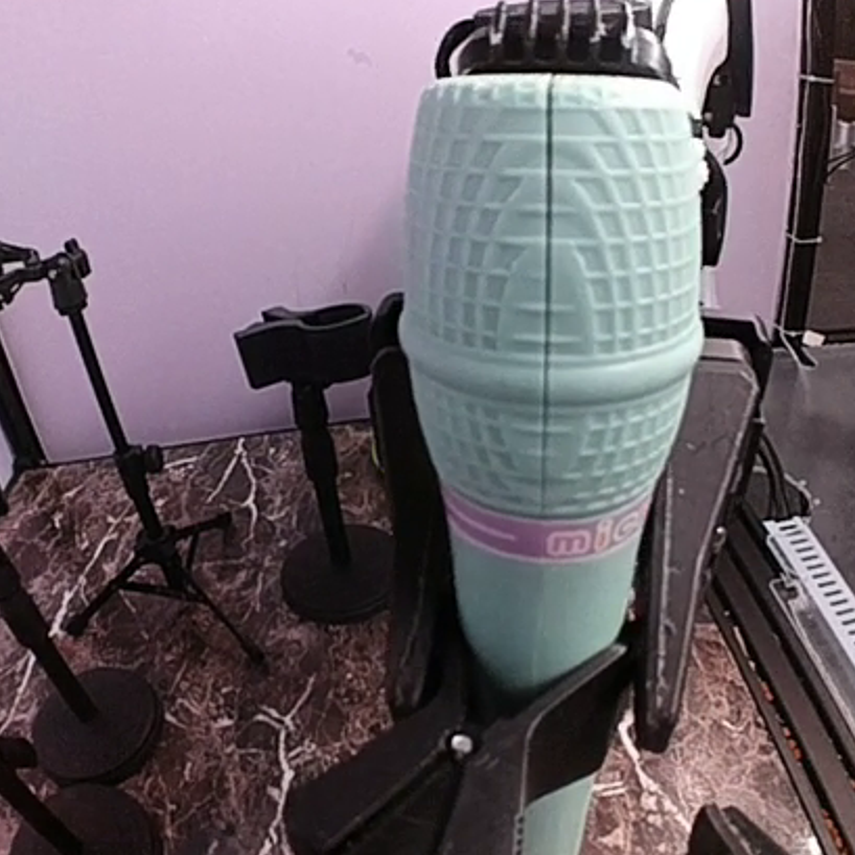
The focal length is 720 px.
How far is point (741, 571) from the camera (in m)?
0.570
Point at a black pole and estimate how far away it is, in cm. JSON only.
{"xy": [9, 427], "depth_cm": 80.2}
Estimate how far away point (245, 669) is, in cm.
52.3
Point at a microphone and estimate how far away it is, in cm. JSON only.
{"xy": [552, 335], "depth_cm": 10.0}
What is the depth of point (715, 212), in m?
0.267
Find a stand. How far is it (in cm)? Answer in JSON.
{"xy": [97, 726], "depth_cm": 45.9}
